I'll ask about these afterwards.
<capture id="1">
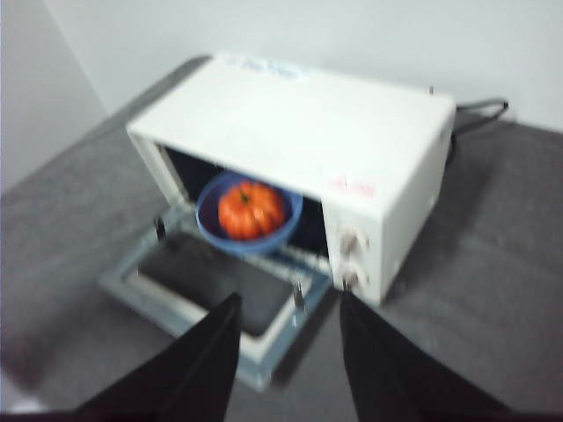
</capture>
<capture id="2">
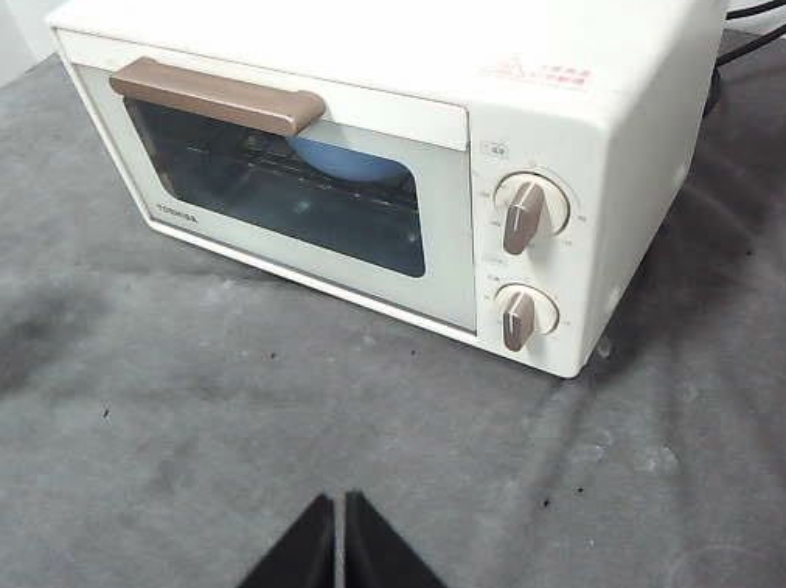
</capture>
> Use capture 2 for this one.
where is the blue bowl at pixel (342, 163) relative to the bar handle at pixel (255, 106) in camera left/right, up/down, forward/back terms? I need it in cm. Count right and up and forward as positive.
(+4.6, -2.0, +3.6)
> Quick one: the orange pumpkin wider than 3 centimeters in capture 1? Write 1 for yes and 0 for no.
1
